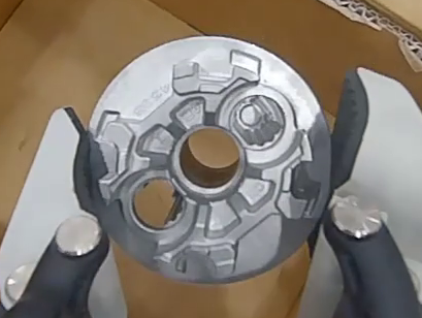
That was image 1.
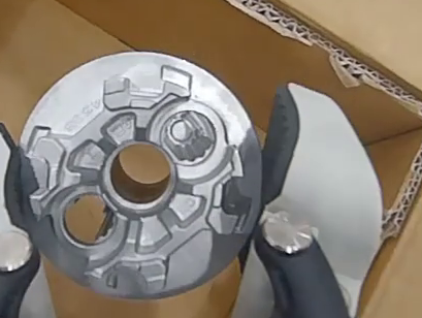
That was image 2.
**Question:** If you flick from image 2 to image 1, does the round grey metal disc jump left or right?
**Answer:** right

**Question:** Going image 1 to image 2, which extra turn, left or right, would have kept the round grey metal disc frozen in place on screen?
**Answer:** left

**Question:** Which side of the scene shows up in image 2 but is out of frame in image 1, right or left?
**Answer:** right

